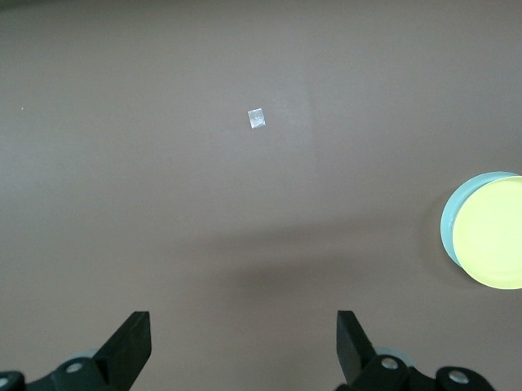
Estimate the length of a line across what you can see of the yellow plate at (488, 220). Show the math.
Real size ≈ 17.0 cm
Edges: (487, 184), (487, 285)
Apparent size = 285 - 184 = 101 px
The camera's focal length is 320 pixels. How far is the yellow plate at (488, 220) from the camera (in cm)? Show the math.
Depth = focal length × real size / apparent size = 320 × 17.0 / 101 = 53.9 cm
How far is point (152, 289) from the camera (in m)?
0.589
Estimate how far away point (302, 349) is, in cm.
58.5
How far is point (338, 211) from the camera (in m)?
0.549
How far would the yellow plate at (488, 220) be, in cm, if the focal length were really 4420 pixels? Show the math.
Depth = focal length × real size / apparent size = 4420 × 17.0 / 101 = 744.0 cm
